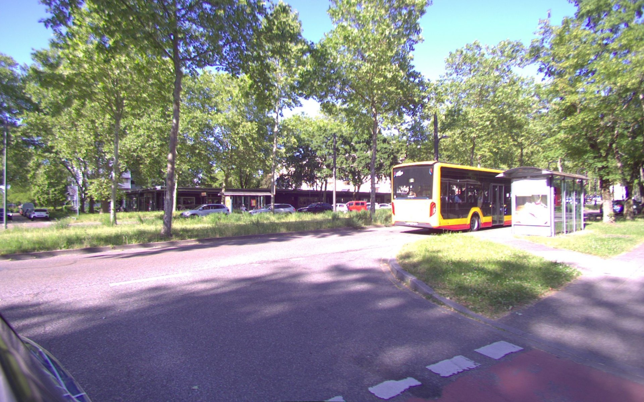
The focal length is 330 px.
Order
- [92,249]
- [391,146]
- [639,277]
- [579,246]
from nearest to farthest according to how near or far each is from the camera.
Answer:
[639,277] → [579,246] → [92,249] → [391,146]

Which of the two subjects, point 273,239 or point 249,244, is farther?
point 273,239

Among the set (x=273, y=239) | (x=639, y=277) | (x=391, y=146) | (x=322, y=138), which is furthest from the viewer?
(x=391, y=146)

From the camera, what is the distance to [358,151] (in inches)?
2152

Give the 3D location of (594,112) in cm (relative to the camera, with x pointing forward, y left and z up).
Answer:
(1573, -1303, 398)

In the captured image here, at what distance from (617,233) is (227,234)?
16.1 metres

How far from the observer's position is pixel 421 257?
26.7 feet

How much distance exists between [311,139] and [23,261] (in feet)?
156

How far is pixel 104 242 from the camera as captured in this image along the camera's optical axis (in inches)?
470

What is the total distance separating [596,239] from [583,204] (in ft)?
16.8

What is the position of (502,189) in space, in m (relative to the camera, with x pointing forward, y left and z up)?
(18.01, -9.98, 0.52)

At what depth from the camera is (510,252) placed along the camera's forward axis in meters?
8.85

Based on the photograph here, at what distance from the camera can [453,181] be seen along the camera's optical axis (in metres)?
15.1

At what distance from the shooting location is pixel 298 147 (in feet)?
172

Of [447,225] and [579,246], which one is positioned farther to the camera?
[447,225]

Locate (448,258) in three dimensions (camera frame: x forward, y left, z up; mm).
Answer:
(7869, -3100, -1350)

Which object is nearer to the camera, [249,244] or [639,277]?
[639,277]

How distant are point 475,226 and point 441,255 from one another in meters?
9.43

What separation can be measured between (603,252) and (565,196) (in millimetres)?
5871

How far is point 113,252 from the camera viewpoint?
11038mm

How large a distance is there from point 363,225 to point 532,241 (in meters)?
8.48

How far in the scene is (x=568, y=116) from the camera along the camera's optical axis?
770 inches

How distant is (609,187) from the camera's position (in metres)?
18.0
